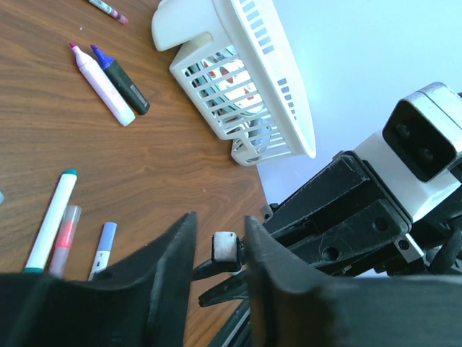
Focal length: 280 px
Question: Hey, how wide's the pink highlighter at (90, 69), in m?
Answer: 0.020 m

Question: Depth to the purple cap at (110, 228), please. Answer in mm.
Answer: 288 mm

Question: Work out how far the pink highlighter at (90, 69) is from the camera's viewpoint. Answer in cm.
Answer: 31.2 cm

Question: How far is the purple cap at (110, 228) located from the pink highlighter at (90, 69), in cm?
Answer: 17.8 cm

